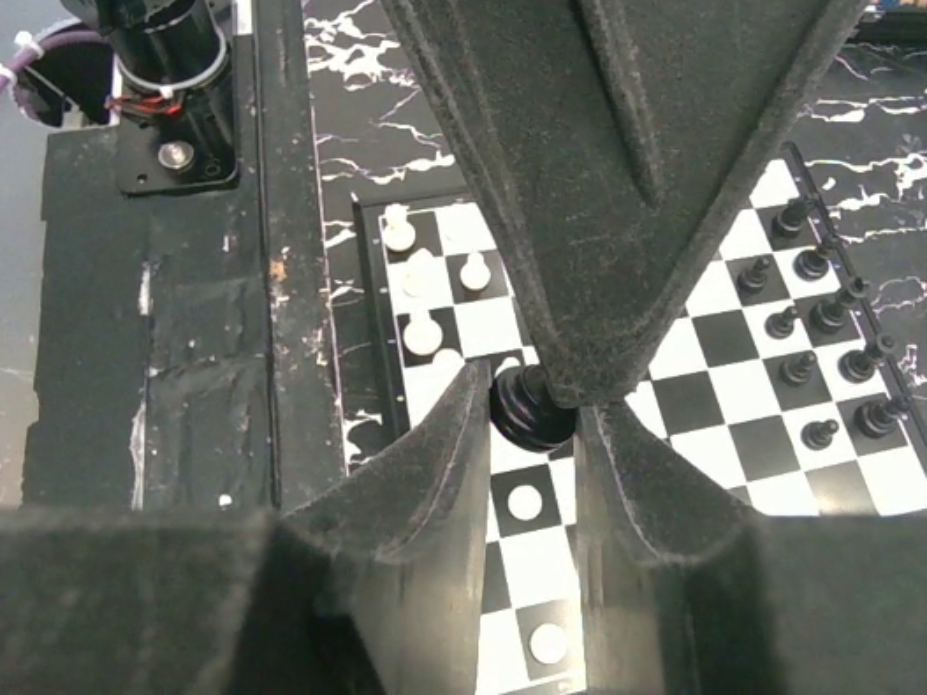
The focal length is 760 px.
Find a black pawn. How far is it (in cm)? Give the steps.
Location: (861, 361)
Opposite edges: (843, 374), (895, 346)
Size in the image = √((895 - 843)² + (374 - 346)²) = 59 px
Physical size ≈ 3.2 cm
Distance from the camera = focal length × physical size / size in the image = 760 × 3.2 / 59 = 41.2 cm
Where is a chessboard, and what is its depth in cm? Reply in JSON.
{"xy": [757, 396], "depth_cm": 40.9}
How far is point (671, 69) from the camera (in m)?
0.098
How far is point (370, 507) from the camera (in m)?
0.078
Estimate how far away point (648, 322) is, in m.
0.110
